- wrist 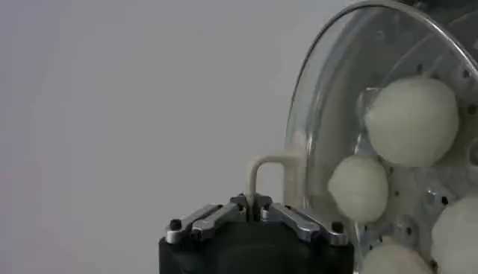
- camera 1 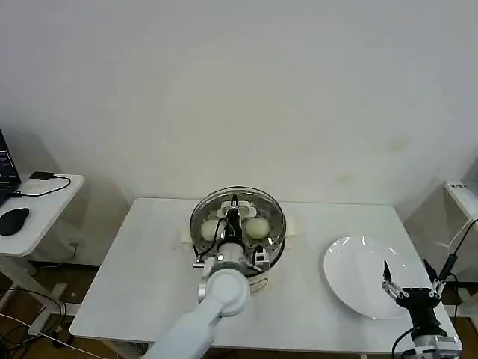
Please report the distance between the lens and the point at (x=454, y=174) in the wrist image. 7.5 in
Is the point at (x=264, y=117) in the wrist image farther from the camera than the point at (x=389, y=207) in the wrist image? Yes
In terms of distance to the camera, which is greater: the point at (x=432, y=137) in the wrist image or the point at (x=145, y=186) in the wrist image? The point at (x=145, y=186) in the wrist image
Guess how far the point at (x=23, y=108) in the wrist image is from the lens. 18.6 in
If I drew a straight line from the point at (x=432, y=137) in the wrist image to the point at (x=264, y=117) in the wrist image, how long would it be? 12.7 in
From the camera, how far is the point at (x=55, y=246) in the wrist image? 20.6 in
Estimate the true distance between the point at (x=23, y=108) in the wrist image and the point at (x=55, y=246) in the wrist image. 11.6 in
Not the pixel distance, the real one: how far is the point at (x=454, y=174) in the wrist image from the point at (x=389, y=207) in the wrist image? 3.1 in
